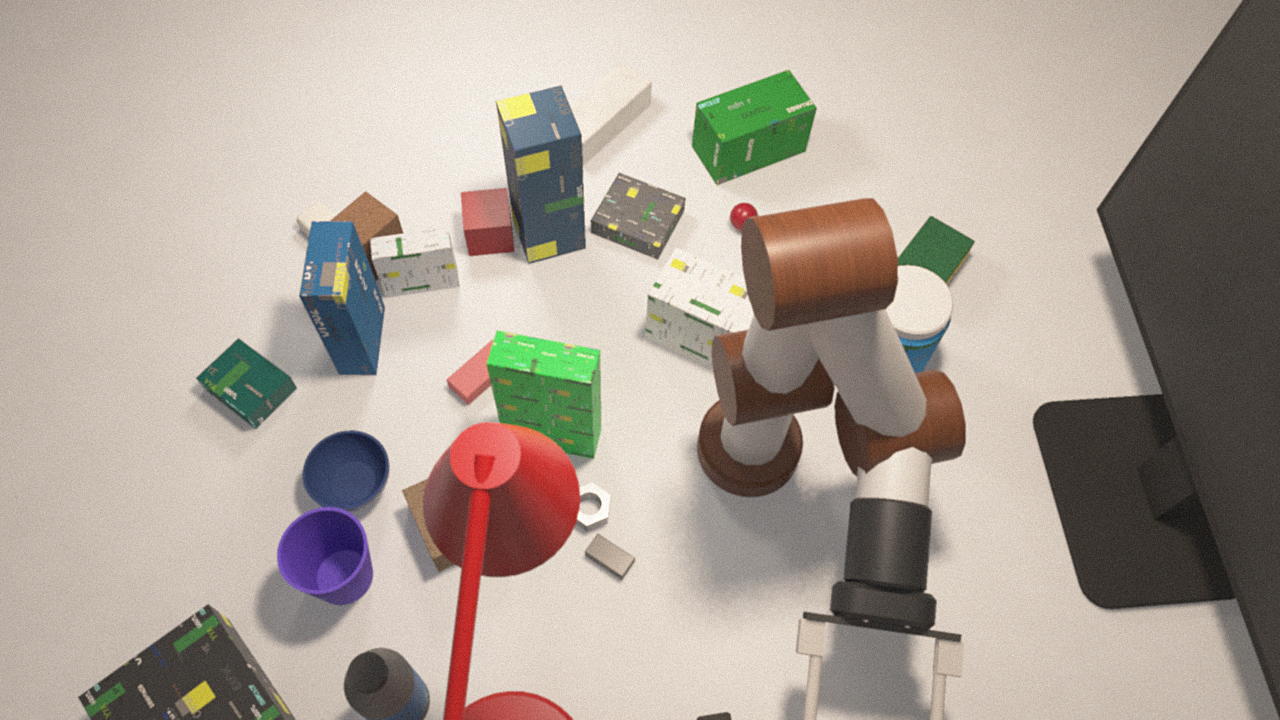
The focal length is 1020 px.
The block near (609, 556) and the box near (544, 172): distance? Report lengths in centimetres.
38.4 cm

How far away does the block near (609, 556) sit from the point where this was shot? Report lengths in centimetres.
98.5 cm

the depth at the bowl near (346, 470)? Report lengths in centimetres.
102.9 cm

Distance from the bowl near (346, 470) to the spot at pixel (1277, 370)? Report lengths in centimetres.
83.6 cm

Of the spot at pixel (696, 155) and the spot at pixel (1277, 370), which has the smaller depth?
The spot at pixel (1277, 370)

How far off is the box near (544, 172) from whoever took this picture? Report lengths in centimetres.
102.4 cm

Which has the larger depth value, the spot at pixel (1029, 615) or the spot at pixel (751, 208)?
The spot at pixel (751, 208)

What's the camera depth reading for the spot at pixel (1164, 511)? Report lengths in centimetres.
100.1 cm

